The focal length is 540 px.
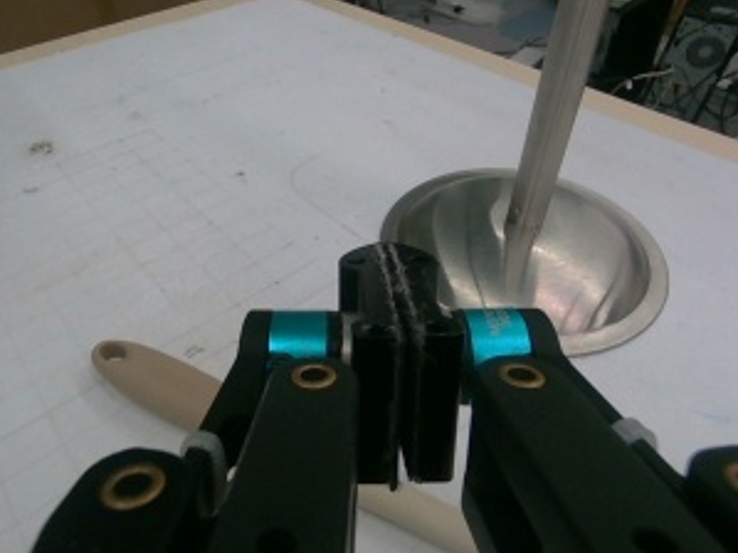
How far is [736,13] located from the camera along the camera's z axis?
4.708 feet

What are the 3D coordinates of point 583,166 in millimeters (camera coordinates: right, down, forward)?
(138, -71, 356)

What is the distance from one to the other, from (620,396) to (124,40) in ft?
1.767

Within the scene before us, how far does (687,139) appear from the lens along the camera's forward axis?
383mm

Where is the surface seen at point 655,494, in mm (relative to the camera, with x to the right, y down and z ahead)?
(25, 19, 50)

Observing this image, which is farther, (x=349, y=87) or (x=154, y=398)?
(x=349, y=87)

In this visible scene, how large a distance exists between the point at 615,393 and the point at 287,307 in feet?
0.490

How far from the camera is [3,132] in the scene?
15.24 inches

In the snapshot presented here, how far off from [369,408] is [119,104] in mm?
428

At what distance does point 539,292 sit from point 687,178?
15.8cm

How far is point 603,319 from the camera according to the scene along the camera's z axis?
254mm

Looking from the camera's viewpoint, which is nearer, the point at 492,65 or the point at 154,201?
the point at 154,201

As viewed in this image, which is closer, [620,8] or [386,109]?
[386,109]

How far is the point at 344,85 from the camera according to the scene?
0.442m

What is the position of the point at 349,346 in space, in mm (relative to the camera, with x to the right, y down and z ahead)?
(-3, 10, 77)

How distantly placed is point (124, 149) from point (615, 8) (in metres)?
1.463

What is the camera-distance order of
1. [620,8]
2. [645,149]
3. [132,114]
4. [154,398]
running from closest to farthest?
[154,398]
[645,149]
[132,114]
[620,8]

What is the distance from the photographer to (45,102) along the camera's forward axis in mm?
423

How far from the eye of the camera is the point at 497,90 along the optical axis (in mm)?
437

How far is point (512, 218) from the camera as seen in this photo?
283mm

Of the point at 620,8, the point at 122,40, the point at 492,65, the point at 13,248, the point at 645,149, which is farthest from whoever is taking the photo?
the point at 620,8

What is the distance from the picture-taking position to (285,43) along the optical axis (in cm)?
51.1

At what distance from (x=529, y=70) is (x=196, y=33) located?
1.073 ft
